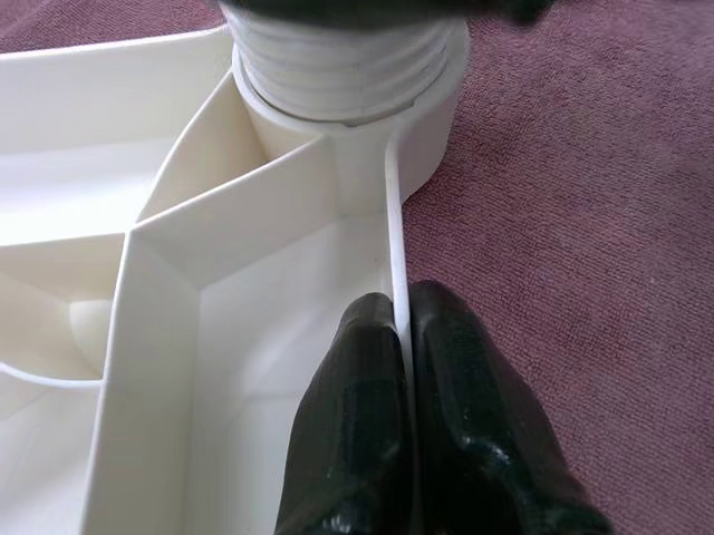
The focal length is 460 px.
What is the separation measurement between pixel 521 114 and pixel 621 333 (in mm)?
83

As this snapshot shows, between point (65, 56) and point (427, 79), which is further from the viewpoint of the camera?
point (65, 56)

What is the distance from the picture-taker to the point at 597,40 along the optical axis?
171mm

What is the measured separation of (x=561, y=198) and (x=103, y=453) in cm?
14.4

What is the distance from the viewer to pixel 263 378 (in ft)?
0.439

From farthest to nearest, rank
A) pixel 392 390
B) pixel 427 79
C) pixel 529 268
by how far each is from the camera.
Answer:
pixel 529 268, pixel 427 79, pixel 392 390

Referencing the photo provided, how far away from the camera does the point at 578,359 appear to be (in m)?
0.123

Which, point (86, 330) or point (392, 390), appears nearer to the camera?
point (392, 390)

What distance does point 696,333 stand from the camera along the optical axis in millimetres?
122

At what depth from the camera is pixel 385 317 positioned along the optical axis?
0.252ft

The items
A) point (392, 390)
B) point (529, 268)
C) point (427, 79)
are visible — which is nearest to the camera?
point (392, 390)

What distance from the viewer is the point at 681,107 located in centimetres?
15.4

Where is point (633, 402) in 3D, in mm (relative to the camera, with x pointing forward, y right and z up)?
(117, 71, -36)

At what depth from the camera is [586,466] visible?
0.112 meters

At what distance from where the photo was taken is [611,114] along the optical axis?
156 millimetres

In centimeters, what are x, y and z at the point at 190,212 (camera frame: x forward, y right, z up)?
(12.1, -4.5, 1.4)

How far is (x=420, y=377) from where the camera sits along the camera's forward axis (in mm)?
70

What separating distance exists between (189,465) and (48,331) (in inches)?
2.62

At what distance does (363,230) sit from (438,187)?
3.0 cm

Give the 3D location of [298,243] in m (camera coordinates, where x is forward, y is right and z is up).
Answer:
(0.150, -0.020, 0.007)

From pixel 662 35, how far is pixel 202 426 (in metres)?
0.211

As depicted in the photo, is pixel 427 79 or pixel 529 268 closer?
pixel 427 79

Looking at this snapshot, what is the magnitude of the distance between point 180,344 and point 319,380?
8.1cm
